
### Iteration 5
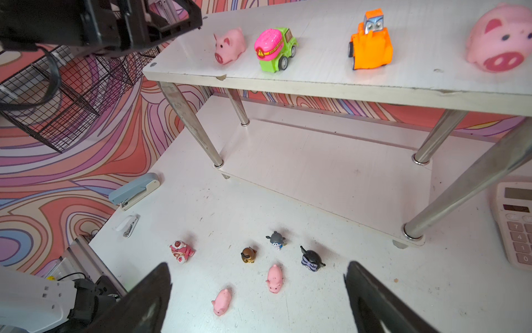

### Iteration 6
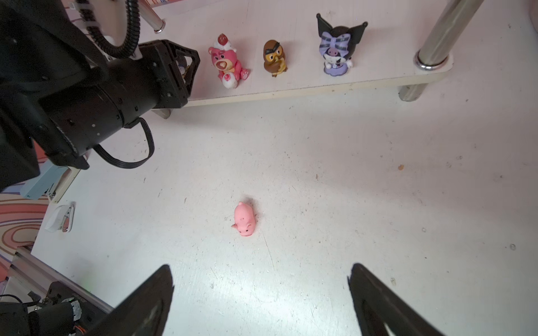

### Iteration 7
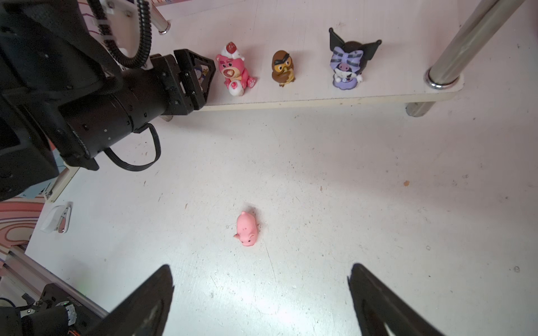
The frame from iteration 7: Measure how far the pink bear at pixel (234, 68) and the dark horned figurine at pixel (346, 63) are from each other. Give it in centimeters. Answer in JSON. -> {"result_cm": 14.5}
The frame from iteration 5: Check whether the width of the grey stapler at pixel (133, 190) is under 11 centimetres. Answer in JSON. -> {"result": true}
